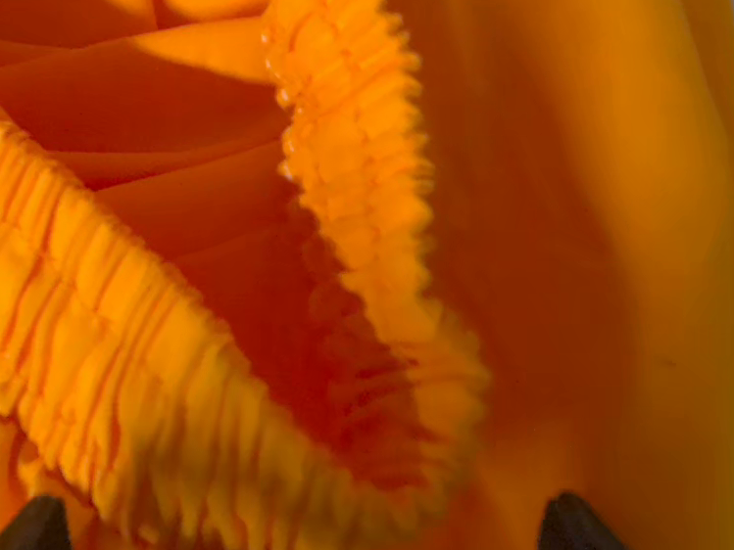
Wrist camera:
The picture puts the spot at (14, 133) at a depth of 112 millimeters.
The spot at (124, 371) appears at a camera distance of 104 millimeters.
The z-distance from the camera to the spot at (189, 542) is 101 millimeters.
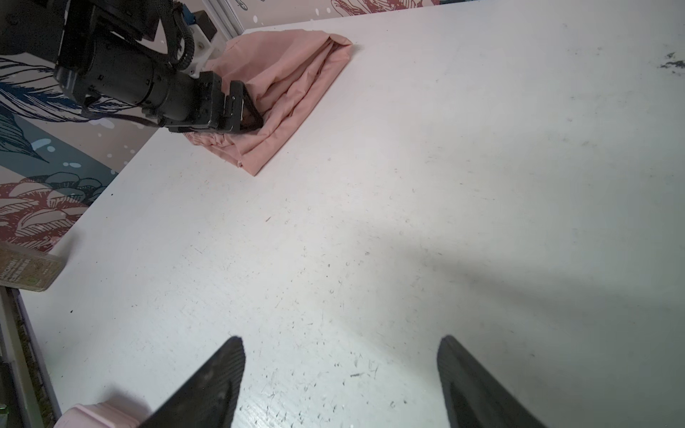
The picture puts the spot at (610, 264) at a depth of 172 millimeters.
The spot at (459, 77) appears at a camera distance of 305 millimeters.
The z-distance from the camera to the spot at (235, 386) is 88 millimeters.
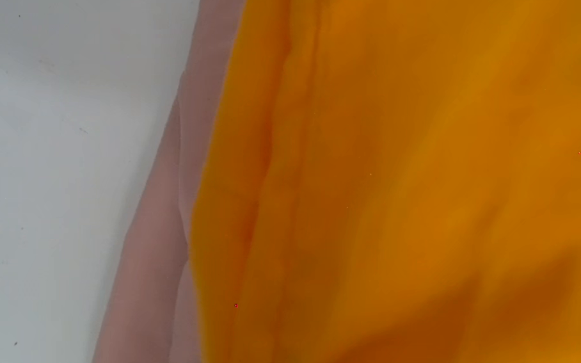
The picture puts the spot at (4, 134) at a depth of 204 millimeters.
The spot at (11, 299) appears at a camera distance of 201 millimeters.
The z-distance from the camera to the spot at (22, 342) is 200 millimeters.
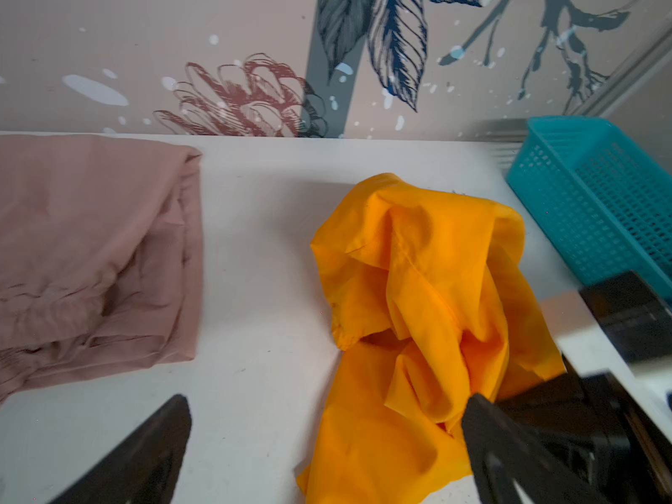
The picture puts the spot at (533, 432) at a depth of 193 millimeters.
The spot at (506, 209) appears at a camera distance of 225 millimeters.
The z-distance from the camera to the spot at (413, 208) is 215 millimeters.
